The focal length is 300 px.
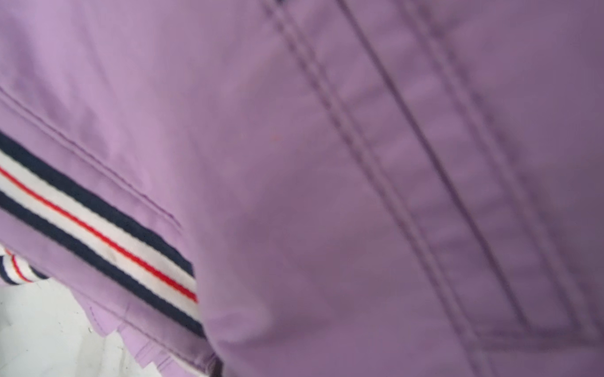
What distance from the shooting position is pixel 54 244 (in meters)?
0.081

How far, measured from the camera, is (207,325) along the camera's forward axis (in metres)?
0.079

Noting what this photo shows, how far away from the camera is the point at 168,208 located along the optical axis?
8.3cm

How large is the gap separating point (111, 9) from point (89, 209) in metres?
0.055

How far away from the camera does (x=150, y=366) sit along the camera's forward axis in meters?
0.153

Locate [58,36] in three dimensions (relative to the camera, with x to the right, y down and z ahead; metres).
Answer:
(-0.059, -0.035, 0.064)

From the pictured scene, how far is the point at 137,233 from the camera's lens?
0.285 feet

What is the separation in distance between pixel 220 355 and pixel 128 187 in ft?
0.170

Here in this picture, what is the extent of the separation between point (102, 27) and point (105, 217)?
0.052 m

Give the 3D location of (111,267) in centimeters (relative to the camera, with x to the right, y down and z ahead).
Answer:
(-6.1, 2.4, 8.8)

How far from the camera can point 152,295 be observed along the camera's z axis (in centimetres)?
9.0

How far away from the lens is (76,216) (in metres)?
0.082

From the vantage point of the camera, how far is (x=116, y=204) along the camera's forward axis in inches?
3.33

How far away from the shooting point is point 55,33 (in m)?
0.064

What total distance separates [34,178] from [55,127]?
0.64 inches

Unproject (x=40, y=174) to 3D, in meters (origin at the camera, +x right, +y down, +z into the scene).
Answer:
(-0.076, -0.004, 0.077)

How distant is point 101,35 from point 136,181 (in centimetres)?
3.8

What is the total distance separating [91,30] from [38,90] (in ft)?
0.086
